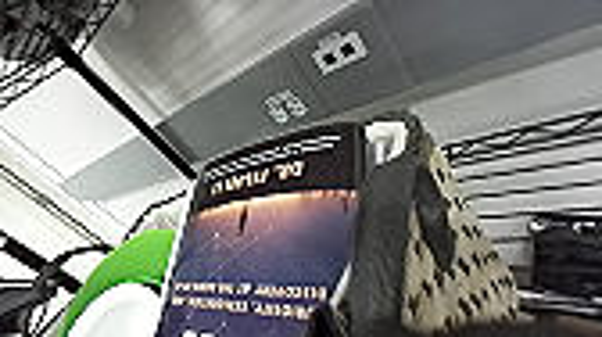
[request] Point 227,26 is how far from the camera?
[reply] The depth is 49.2cm.
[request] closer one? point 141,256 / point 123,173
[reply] The closer one is point 141,256.
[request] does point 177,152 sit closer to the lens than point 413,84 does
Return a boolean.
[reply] False
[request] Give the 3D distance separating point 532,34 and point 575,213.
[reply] That's roughly 36.0cm.
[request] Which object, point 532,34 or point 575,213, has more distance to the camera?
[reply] Point 575,213.
